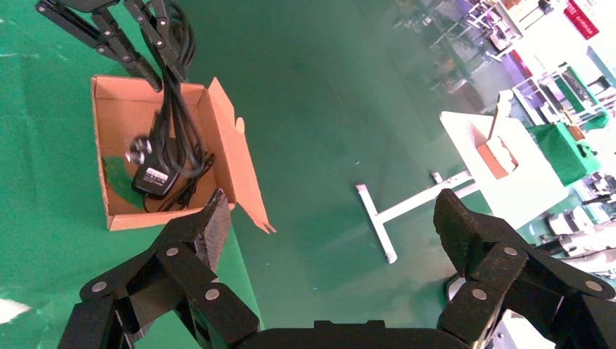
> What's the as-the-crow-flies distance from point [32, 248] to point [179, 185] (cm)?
About 20.5 cm.
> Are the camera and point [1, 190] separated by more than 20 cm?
Yes.
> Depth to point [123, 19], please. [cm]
About 63.6 cm.
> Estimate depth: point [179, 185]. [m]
About 0.536 m.
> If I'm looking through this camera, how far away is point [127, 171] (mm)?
About 499 mm.
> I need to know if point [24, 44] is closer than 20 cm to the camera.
No.
